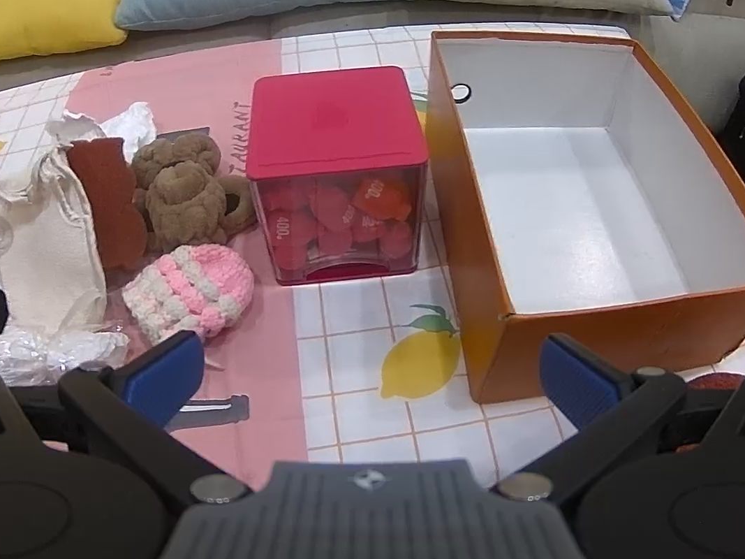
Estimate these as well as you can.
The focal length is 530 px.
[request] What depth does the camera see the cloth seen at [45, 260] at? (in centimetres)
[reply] 36.2 cm from the camera.
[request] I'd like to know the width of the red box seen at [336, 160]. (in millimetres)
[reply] Probably around 113 mm.
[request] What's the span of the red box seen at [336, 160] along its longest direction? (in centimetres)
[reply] Best guess, 16.0 cm.
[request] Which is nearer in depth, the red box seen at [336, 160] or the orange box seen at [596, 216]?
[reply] Looks like the red box.
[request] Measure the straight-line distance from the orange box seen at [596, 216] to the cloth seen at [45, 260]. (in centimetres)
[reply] Best guess: 47.7 cm.
